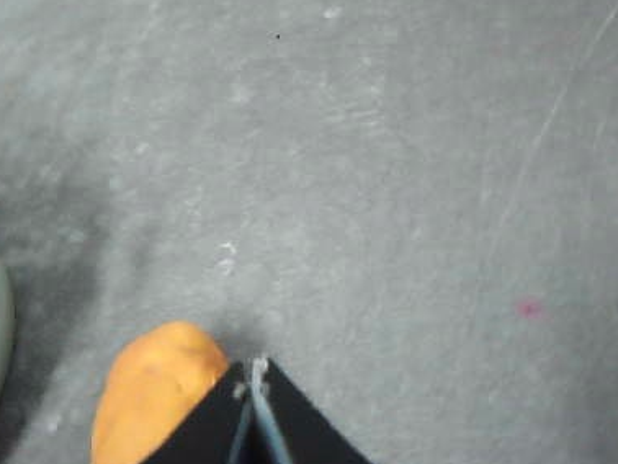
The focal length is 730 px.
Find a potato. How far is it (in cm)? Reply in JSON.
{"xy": [151, 396], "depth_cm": 29.9}
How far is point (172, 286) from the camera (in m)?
0.408
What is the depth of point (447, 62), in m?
0.432
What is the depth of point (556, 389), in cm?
30.0
